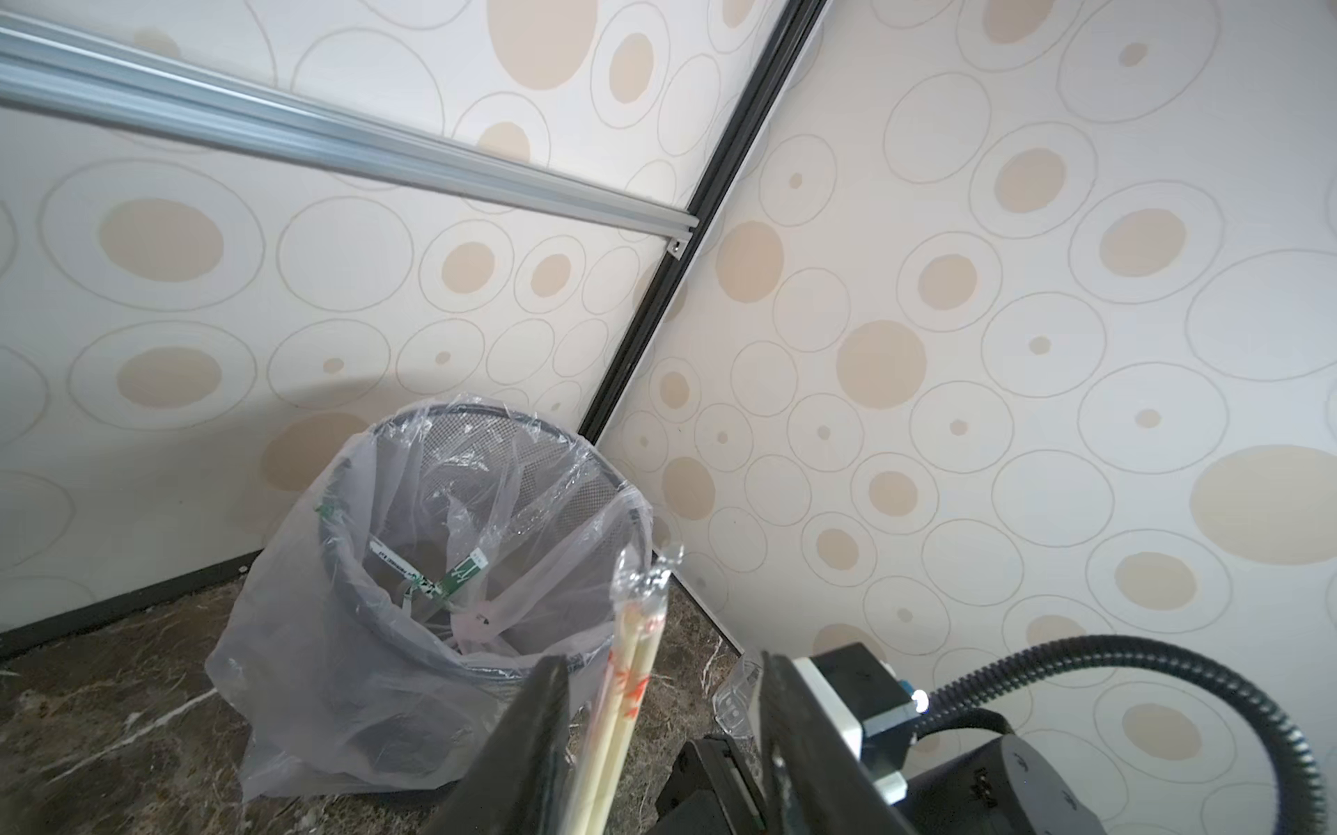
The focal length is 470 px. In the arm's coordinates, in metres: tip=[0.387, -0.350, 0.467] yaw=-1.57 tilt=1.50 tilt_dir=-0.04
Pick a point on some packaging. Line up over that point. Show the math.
Packaging: pixel (439, 563)
Where the gripper would land: (589, 768)
Error right in the picture ≈ -0.074 m
Error up in the picture ≈ 0.253 m
Picture right, in the arm's axes = (cos(yaw), sin(yaw)) = (cos(-1.57), sin(-1.57)) = (0.001, -1.000)
Picture up, in the arm's axes = (-sin(yaw), cos(yaw)) = (1.000, 0.001)
Move = error right × picture right + error up × picture up = -0.074 × (0.001, -1.000) + 0.253 × (1.000, 0.001) = (0.253, 0.074) m
Target = tip + move = (0.387, -0.350) + (0.253, 0.074) = (0.640, -0.276) m
Length of the move = √(0.253² + 0.074²) = 0.264 m
Lined up before moving (within 0.02 m)? 0.264 ≥ 0.02, so no
